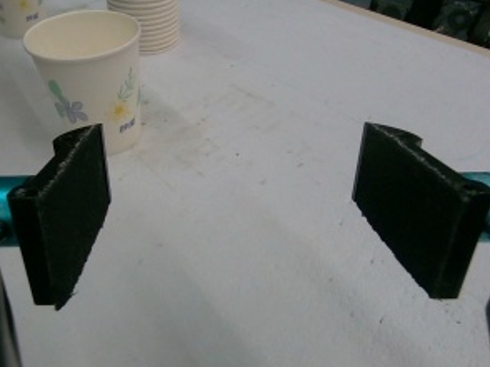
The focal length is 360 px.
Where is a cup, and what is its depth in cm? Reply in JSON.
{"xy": [82, 45], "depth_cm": 24.8}
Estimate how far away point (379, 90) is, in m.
0.32
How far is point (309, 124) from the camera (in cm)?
28.3
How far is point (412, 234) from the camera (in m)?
0.09
